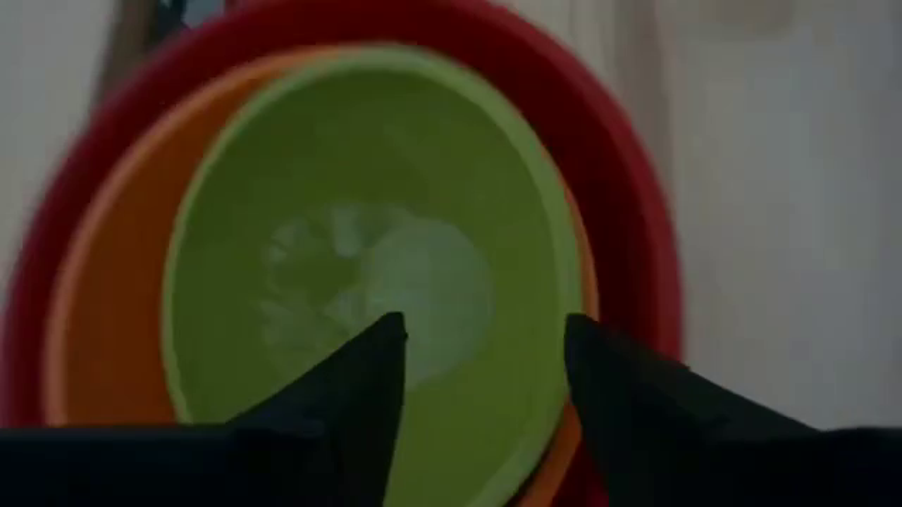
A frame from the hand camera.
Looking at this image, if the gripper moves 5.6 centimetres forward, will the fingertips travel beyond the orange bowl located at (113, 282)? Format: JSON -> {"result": false}
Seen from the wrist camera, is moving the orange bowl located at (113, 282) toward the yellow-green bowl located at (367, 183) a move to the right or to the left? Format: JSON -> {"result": "right"}
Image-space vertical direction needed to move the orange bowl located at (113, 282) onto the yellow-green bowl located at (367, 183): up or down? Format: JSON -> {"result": "up"}
